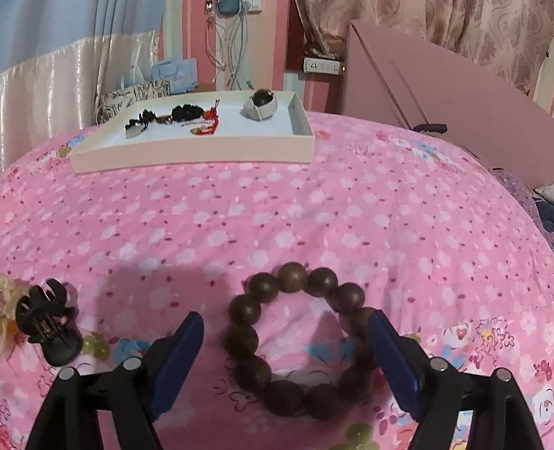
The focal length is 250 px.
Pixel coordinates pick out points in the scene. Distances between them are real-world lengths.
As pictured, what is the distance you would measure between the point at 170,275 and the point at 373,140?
31.8 centimetres

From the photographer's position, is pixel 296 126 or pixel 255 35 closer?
pixel 296 126

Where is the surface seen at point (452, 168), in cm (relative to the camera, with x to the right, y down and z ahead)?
(27.0, -9.4, 31.6)

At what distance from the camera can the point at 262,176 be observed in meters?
0.261

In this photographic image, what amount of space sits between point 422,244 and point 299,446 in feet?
0.584

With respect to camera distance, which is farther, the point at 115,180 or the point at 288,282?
the point at 115,180

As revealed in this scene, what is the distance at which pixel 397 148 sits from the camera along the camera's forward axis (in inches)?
12.72

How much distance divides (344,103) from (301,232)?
84.5 centimetres

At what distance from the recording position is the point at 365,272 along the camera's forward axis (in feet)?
0.551

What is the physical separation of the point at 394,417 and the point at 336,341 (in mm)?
58

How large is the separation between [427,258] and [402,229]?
0.118ft

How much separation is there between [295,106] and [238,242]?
0.312 metres

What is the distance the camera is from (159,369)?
0.067m

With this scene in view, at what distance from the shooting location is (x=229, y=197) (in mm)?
230

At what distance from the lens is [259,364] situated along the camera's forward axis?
0.358 feet

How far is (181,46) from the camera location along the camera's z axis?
833 mm

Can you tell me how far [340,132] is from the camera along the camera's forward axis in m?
0.355

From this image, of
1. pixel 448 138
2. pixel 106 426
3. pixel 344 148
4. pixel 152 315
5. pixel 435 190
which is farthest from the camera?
pixel 448 138

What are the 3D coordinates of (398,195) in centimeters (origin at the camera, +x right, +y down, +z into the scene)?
(12.5, -3.2, 24.0)

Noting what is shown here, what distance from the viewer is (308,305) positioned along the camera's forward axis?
15.0cm

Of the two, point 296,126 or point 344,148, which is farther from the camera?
point 296,126

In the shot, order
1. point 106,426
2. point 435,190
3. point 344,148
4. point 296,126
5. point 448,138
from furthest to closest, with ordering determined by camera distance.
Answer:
1. point 448,138
2. point 296,126
3. point 344,148
4. point 435,190
5. point 106,426

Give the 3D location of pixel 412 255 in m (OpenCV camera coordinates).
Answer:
(0.108, 0.023, 0.180)
